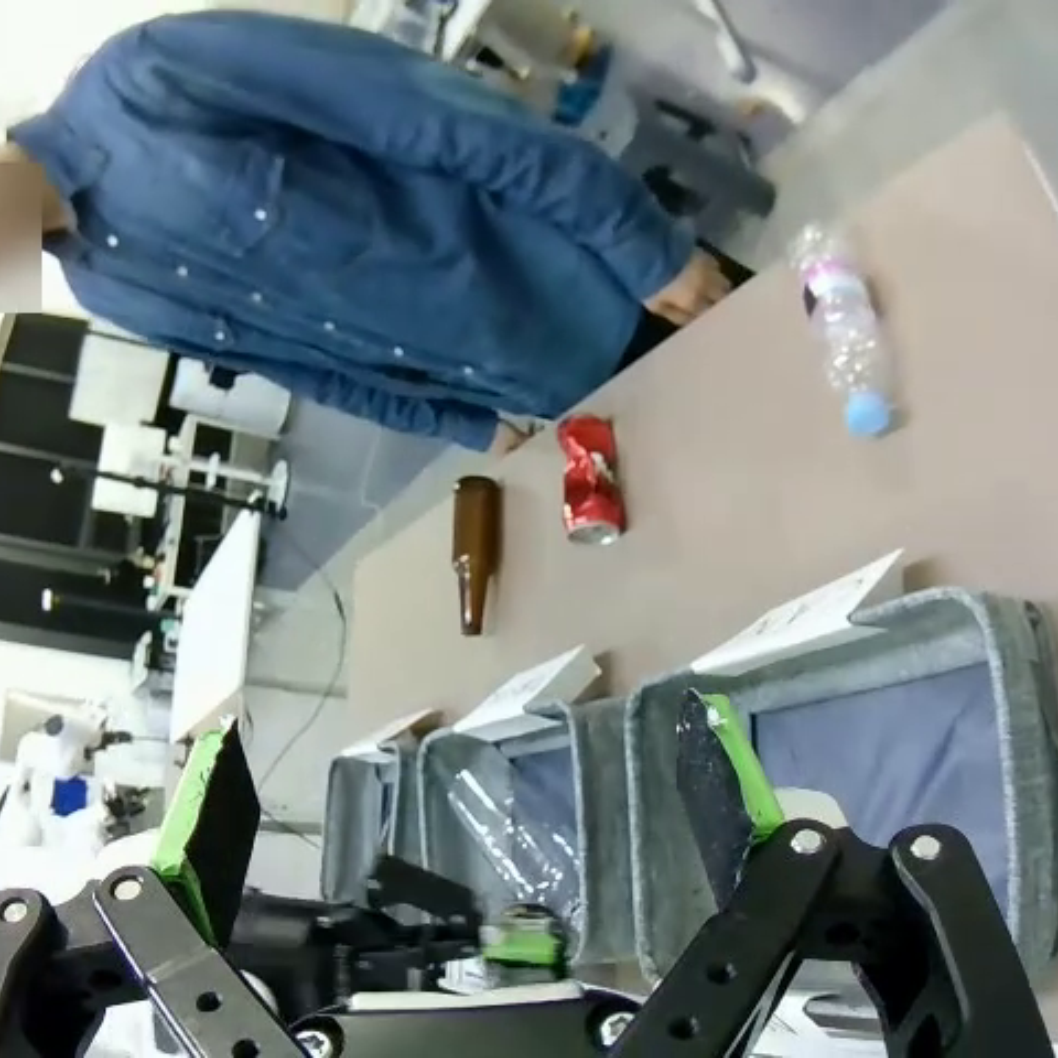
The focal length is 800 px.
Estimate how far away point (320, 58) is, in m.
0.629
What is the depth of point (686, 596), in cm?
65.1
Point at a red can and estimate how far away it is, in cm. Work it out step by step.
Pixel: (591, 477)
Edge pixels: (580, 414), (598, 543)
Size in pixels = √((598 - 580)² + (543 - 414)²) = 130 px
Real size ≈ 13.1 cm
Distance from the camera = focal length · real size / size in pixels = 800 · 13.1 / 130 = 80.6 cm
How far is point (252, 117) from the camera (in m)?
0.660
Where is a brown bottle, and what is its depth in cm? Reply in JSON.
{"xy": [472, 554], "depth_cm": 92.5}
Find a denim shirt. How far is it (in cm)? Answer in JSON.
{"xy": [366, 221], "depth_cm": 71.8}
